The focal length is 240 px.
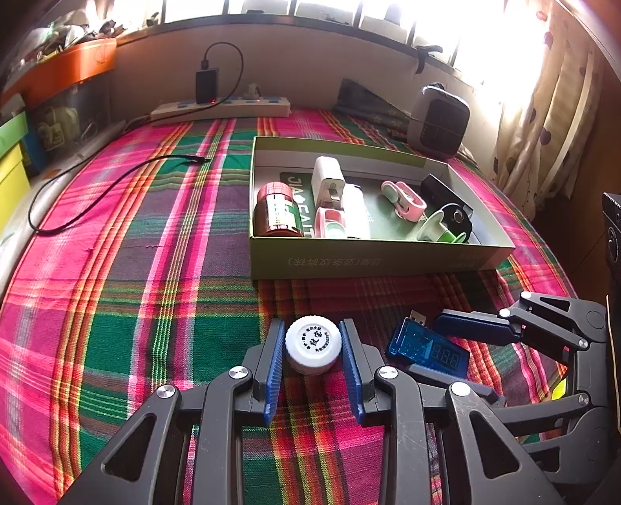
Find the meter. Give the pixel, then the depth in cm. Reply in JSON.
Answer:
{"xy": [428, 349], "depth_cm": 11.7}

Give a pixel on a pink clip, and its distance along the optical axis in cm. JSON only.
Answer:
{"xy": [403, 196], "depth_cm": 21.1}

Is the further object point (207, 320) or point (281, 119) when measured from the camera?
point (281, 119)

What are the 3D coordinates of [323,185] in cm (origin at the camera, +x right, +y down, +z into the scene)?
(1.0, -5.1, 17.9)

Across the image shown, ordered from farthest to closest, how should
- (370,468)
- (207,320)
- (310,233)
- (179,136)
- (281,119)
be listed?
(281,119), (179,136), (310,233), (207,320), (370,468)

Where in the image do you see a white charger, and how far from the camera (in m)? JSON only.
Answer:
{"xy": [328, 182], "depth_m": 0.178}

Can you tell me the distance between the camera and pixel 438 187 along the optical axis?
0.230 meters

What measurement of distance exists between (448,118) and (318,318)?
426 mm

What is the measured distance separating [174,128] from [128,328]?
1.130ft

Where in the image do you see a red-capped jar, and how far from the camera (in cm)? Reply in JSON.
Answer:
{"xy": [278, 211], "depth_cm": 14.0}

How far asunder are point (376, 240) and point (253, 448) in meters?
0.126

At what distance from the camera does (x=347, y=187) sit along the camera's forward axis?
21.3cm

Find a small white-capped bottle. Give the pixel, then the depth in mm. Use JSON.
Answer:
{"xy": [313, 344], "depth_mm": 104}

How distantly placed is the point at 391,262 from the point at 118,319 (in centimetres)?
17.8

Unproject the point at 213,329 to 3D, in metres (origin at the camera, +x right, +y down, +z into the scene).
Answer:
(-0.053, 0.041, 0.119)

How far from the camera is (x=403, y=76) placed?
43.0 cm

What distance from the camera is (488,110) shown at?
0.491 metres

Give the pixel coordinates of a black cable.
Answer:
(101, 196)

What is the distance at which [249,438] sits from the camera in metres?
0.084

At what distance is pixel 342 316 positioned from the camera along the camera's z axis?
0.139 meters

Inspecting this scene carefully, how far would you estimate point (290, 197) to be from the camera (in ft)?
0.520

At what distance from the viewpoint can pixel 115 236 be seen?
0.148 metres

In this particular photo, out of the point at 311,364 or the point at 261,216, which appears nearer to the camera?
the point at 311,364
